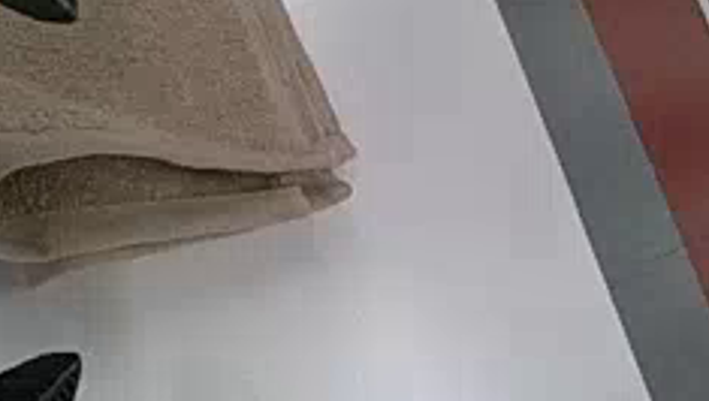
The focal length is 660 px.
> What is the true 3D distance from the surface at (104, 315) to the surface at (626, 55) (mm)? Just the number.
2220
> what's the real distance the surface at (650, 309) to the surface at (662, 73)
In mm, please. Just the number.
906
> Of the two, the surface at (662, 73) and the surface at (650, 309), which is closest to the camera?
surface at (650, 309)
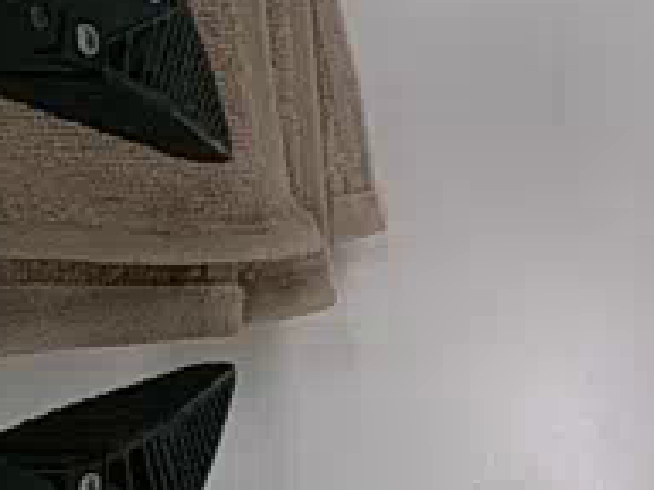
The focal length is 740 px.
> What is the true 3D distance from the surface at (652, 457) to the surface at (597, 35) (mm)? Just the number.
173
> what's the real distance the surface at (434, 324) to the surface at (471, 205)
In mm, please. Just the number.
45
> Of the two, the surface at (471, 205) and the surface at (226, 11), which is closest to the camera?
surface at (226, 11)
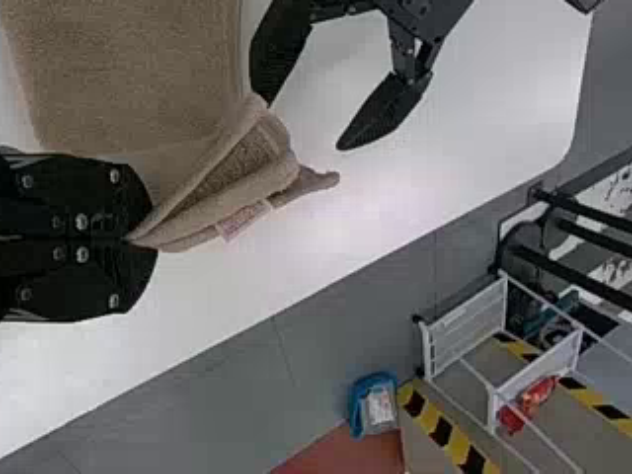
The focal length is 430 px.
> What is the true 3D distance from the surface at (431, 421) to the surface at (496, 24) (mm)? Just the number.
1976
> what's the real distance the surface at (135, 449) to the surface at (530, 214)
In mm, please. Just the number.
2057
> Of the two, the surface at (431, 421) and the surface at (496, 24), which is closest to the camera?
surface at (496, 24)
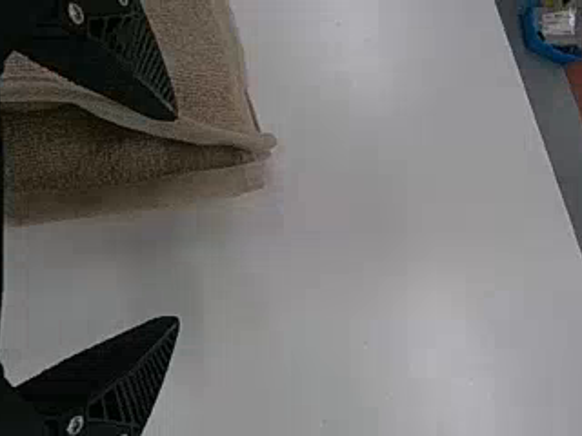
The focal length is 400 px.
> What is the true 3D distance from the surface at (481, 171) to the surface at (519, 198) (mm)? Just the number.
43
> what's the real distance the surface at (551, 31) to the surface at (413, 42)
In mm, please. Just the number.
1867
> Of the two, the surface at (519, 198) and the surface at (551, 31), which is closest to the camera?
surface at (519, 198)
